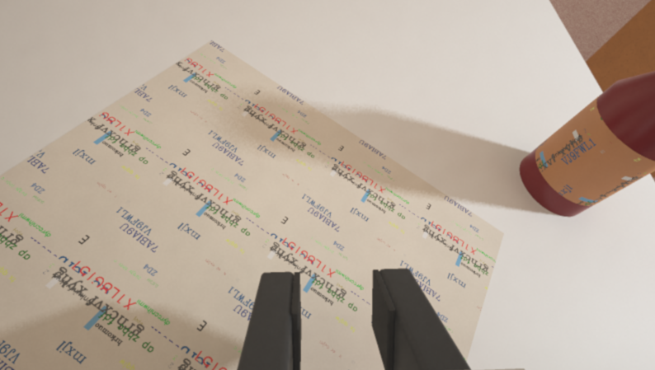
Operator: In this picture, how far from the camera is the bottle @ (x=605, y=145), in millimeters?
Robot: 207 millimeters
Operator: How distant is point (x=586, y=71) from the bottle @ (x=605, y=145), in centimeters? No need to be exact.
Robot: 20 centimeters
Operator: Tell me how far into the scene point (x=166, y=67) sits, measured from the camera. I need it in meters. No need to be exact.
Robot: 0.22 meters
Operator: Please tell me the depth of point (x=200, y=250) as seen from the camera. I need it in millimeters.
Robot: 169 millimeters
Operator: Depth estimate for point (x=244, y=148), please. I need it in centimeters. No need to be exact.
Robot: 20 centimeters
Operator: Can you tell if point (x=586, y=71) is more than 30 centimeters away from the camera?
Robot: Yes
